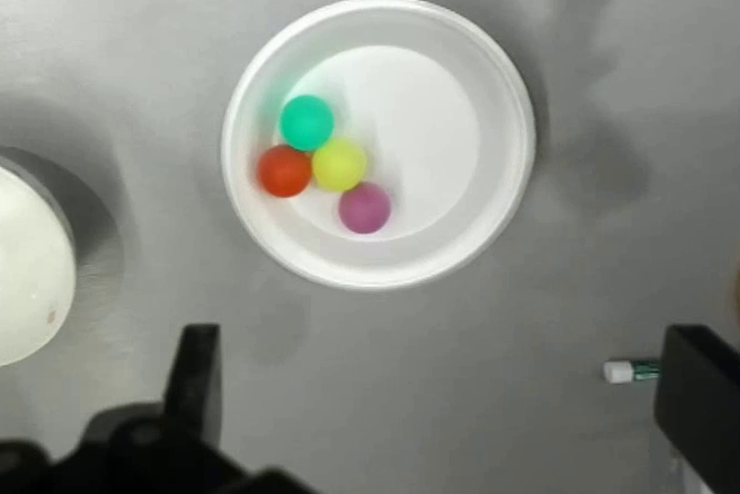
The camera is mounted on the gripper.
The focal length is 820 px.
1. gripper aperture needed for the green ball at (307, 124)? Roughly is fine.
approximately 38 millimeters
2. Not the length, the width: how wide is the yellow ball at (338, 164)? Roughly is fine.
approximately 40 millimeters
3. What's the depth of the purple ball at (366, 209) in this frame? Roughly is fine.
approximately 594 millimeters
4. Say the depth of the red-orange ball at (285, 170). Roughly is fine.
approximately 581 millimeters
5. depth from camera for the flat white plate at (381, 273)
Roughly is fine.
approximately 632 millimeters
